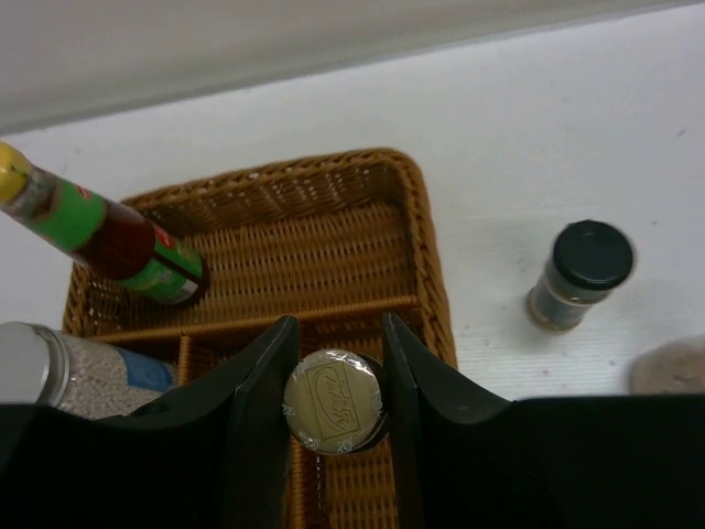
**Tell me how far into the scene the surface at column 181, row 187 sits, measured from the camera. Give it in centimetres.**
36.4

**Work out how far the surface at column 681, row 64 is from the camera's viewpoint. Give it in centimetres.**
38.3

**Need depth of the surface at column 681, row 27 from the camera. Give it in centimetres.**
39.7

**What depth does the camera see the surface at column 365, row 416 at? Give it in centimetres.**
10.4

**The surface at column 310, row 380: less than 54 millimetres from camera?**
No

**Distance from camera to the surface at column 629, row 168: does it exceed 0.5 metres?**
No

